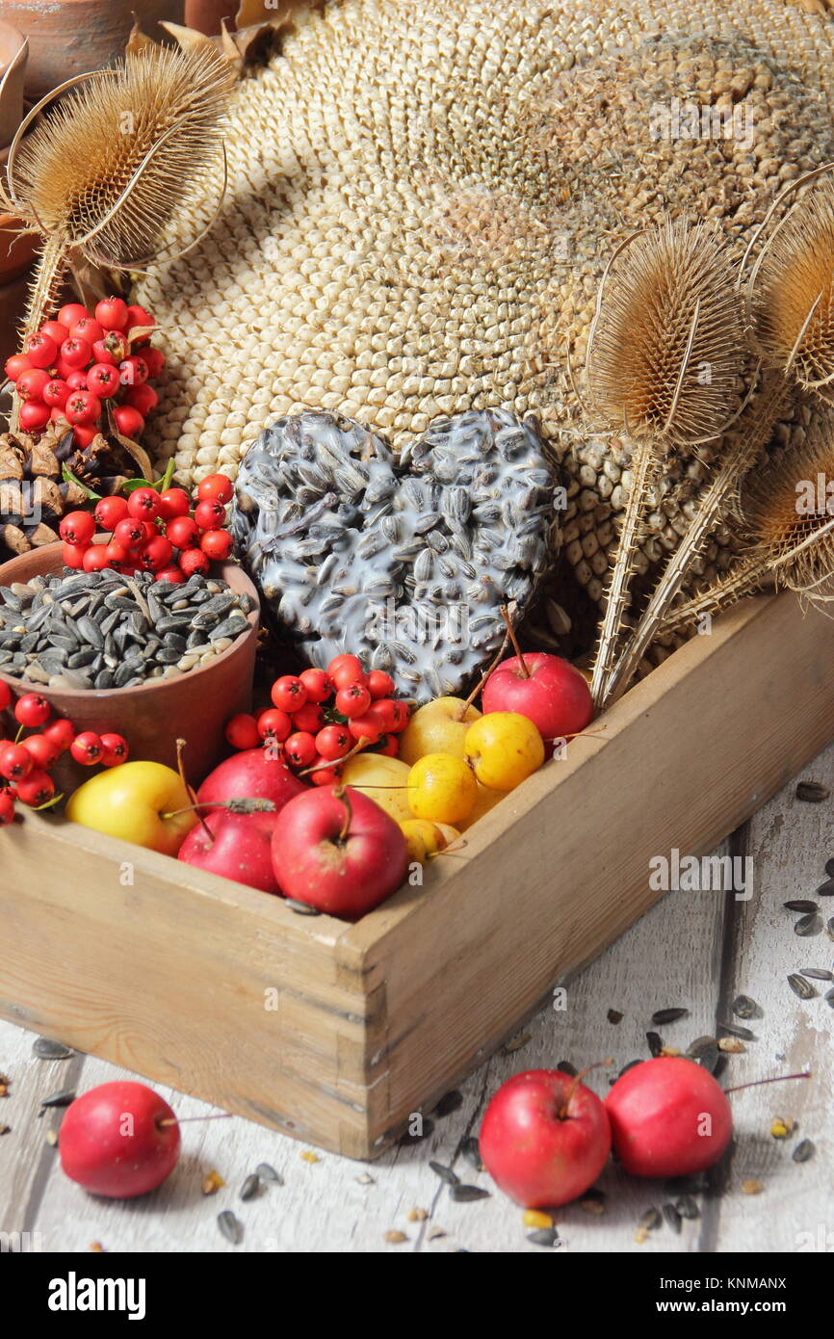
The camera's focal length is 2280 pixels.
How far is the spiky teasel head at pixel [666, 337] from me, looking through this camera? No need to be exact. approximately 689 millimeters
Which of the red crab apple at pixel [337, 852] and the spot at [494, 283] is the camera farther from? the spot at [494, 283]
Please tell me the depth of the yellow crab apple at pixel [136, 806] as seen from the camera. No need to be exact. approximately 652 millimeters
